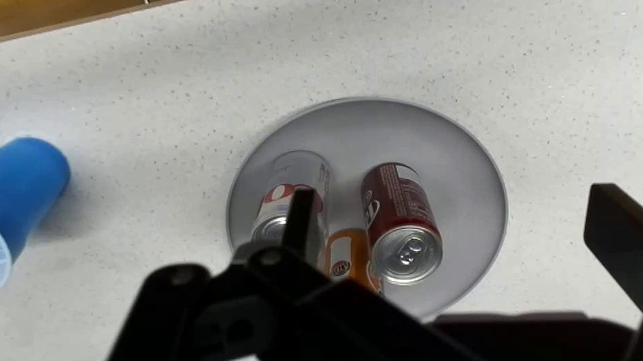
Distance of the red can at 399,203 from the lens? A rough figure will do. 39 cm
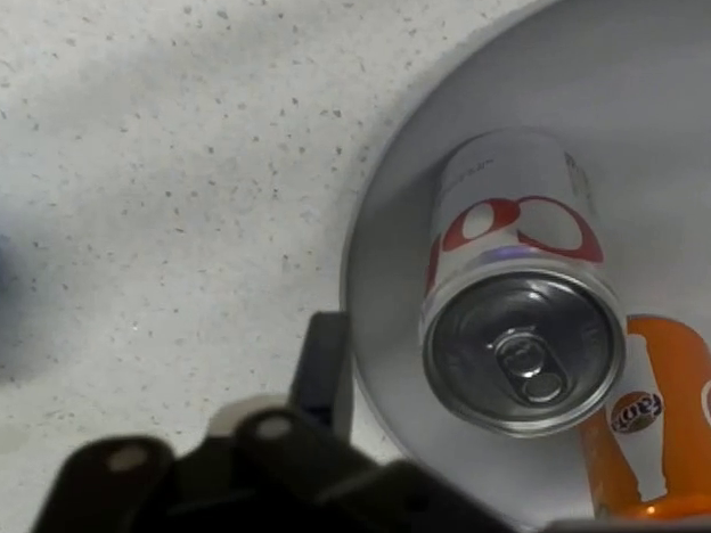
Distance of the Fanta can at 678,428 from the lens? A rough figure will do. 27 cm
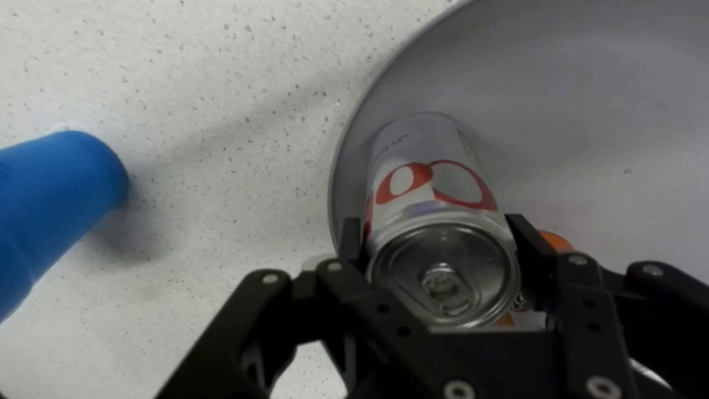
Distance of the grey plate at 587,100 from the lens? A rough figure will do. 20 cm
